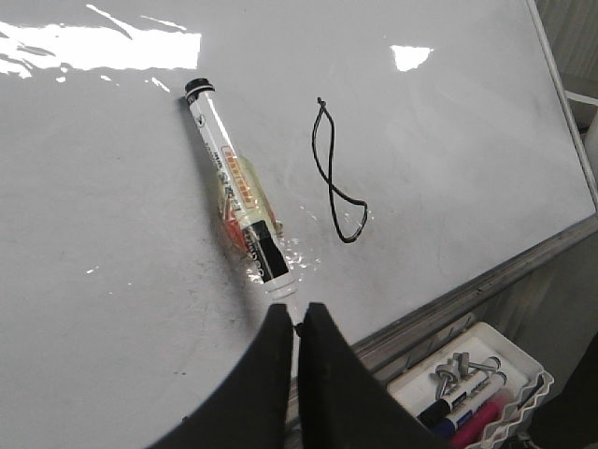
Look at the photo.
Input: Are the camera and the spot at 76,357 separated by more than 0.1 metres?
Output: yes
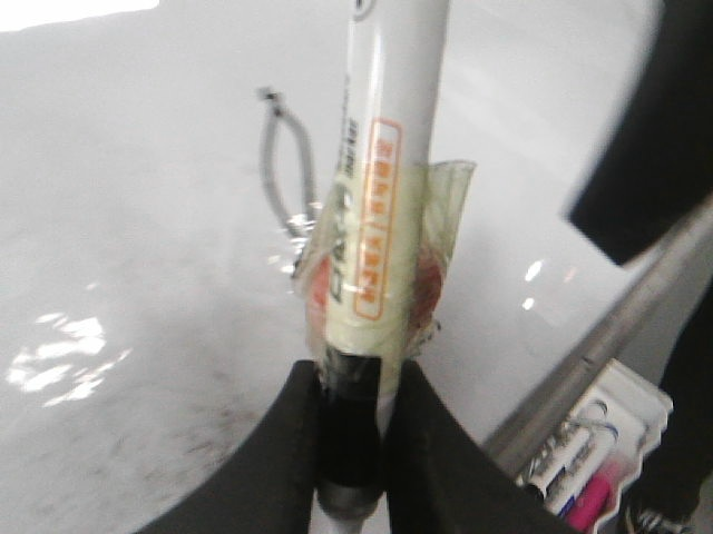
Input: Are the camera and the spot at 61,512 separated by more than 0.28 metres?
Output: no
